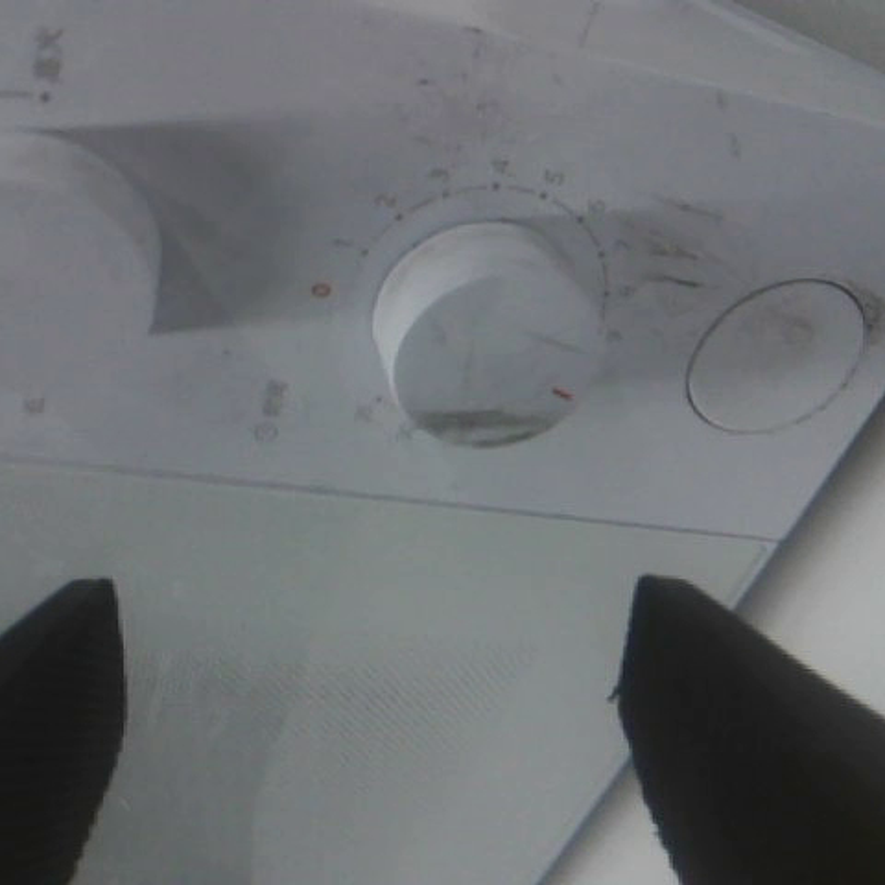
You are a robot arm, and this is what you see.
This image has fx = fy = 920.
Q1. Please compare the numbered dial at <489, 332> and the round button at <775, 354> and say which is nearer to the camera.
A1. The numbered dial.

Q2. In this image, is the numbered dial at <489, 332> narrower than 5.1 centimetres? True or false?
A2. True.

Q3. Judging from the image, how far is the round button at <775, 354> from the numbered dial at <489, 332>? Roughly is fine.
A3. 7 centimetres.

